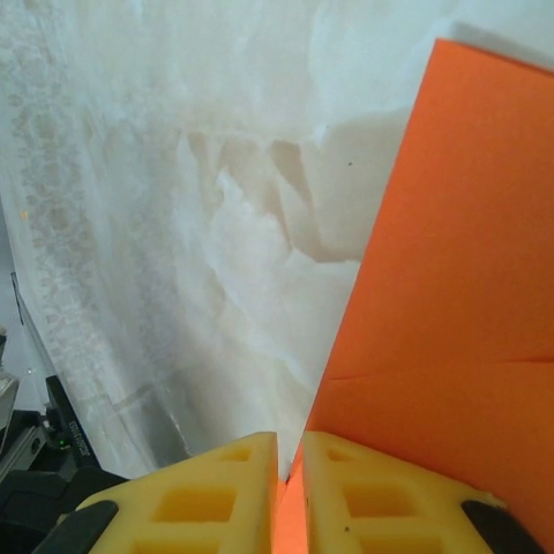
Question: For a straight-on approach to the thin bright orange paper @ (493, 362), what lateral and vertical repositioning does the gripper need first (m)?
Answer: 0.026 metres right / 0.036 metres up

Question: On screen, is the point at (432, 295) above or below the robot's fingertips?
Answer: above

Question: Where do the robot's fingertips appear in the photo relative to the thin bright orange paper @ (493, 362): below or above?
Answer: below

